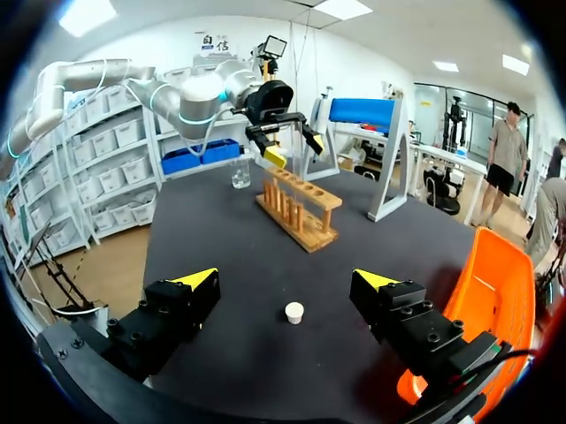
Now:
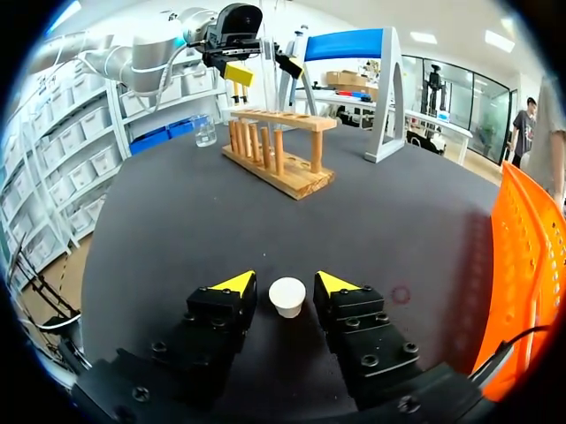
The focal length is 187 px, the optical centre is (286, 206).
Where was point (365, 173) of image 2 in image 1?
[365, 232]
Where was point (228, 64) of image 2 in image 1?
[267, 149]
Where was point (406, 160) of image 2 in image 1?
[403, 218]
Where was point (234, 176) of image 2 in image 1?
[266, 226]
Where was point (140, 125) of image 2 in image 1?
[172, 142]
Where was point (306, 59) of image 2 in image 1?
[330, 119]
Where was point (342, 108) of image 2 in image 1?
[366, 141]
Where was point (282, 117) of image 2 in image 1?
[304, 191]
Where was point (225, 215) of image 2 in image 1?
[259, 258]
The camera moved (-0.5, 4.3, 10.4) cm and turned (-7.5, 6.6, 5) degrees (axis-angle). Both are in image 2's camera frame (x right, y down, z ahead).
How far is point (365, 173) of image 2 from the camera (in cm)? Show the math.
Same point in image 1: (365, 232)
Lens distortion: too large to triangulate
Depth by eye: about 26.1 cm
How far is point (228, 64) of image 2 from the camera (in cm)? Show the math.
Same point in image 1: (267, 149)
Lens distortion: too large to triangulate
Depth by eye: about 17.1 cm
